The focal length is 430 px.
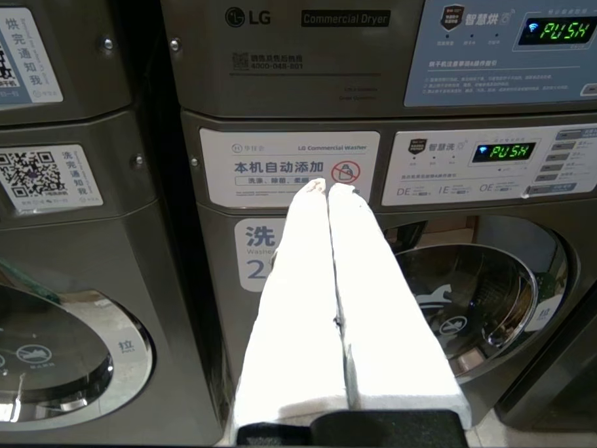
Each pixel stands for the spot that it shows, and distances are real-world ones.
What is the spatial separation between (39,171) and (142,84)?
14.9 cm

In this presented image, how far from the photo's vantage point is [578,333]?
0.891 metres

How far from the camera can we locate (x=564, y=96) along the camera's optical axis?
1.484ft

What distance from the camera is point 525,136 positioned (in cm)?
48.8

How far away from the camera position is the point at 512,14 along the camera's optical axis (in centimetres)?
38.6

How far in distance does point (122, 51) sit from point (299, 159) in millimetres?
208

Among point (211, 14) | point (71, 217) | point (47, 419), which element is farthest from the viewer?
point (47, 419)

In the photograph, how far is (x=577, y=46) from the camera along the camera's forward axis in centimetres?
41.6

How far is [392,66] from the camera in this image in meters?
0.409

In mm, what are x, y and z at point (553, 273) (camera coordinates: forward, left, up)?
(718, -421, -82)

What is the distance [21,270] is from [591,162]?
74.9cm

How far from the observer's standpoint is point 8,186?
18.51 inches

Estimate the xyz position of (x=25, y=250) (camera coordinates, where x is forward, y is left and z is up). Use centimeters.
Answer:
(53.8, 34.8, -3.4)

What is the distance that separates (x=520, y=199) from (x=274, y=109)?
1.135 ft

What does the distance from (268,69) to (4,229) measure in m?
0.374

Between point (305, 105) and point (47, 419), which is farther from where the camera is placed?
point (47, 419)

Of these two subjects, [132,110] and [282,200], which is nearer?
[132,110]

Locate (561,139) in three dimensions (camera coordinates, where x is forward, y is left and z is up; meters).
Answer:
(0.498, -0.302, 0.097)

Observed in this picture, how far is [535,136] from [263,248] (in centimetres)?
35.2

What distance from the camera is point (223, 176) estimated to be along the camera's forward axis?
492 millimetres

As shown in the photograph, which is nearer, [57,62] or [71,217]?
[57,62]

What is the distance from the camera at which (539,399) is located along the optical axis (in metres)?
1.091

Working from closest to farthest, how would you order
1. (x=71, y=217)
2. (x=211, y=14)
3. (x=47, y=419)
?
1. (x=211, y=14)
2. (x=71, y=217)
3. (x=47, y=419)
